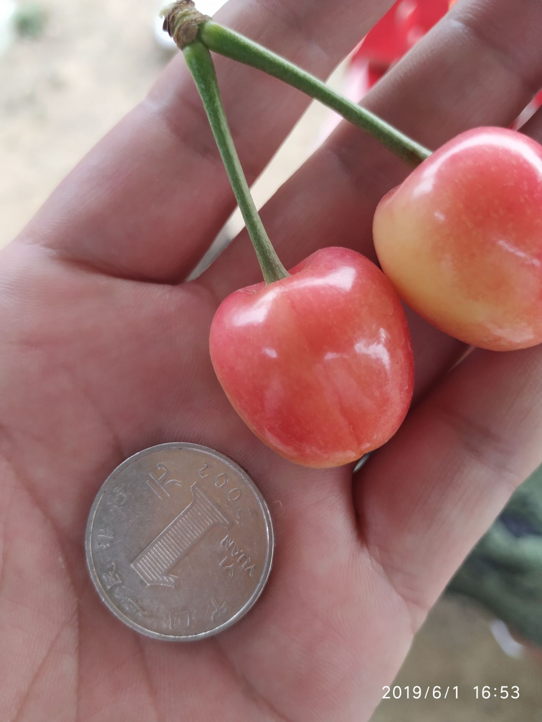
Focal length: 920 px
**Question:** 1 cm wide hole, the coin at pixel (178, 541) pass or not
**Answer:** no

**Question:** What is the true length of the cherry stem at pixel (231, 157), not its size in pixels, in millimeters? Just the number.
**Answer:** 30

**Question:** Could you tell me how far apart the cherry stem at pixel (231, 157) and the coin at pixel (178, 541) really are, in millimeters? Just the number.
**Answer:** 49

